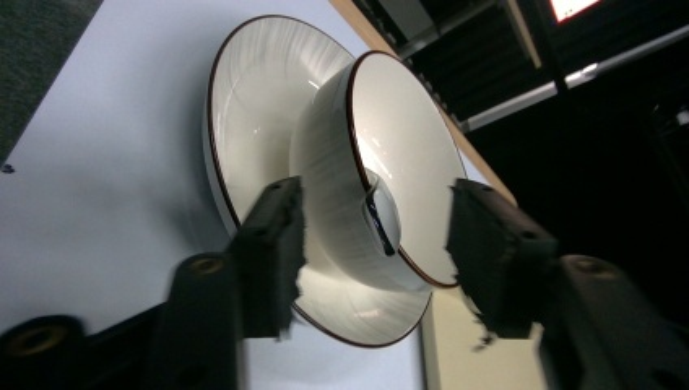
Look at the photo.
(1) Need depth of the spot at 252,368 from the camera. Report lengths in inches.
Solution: Estimated at 5.6 inches.
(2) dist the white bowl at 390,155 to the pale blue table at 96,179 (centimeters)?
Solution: Best guess: 15.2 centimeters.
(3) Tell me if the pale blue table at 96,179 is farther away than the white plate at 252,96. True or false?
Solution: false
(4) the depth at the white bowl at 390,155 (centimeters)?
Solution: It's 21.9 centimeters away.
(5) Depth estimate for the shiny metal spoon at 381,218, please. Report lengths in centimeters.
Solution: Roughly 12.7 centimeters from the viewpoint.
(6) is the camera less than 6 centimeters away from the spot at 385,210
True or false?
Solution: false
